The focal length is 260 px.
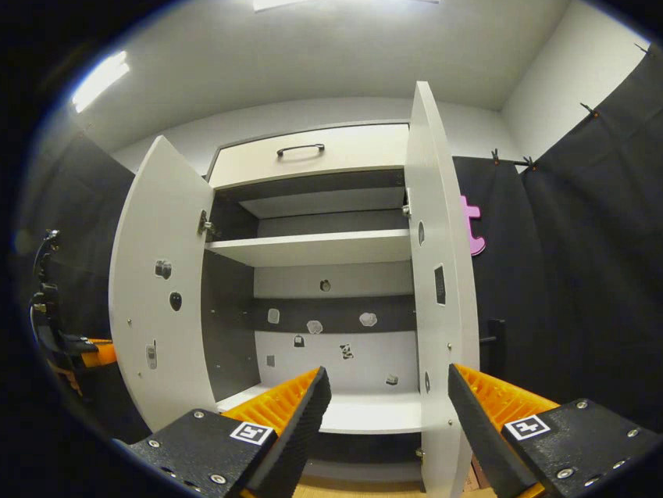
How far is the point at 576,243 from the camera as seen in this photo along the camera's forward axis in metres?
0.613

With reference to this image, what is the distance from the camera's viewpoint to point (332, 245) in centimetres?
52.7

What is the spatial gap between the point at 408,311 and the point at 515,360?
0.541m

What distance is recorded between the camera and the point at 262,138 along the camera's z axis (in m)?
0.638

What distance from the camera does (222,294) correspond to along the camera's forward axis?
0.640 m

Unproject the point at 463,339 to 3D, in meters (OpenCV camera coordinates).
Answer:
(0.099, 0.081, 0.161)

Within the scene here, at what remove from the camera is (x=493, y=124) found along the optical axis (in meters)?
1.806

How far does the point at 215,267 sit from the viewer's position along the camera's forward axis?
0.621 meters

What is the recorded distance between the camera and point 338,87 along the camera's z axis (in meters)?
1.981

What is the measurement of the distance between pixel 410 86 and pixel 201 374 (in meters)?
2.736

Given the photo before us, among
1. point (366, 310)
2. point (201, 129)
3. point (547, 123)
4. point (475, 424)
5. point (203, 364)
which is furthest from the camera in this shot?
point (201, 129)

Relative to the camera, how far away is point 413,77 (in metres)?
1.735

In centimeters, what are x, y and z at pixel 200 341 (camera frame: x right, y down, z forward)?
(-32.1, 23.5, 49.3)

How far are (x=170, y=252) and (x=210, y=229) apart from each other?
16.0 cm

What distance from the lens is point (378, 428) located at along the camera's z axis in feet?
1.271

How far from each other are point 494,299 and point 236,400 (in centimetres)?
98.2

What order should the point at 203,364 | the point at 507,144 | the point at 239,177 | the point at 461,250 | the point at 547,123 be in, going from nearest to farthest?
1. the point at 461,250
2. the point at 203,364
3. the point at 239,177
4. the point at 547,123
5. the point at 507,144

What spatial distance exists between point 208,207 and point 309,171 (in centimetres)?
27.9

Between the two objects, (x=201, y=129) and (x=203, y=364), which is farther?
(x=201, y=129)

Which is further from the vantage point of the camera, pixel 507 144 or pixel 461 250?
pixel 507 144

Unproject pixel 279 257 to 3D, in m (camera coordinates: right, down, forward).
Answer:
(-0.145, 0.026, 0.677)

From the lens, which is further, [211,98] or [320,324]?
[211,98]

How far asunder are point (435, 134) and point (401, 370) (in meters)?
0.734
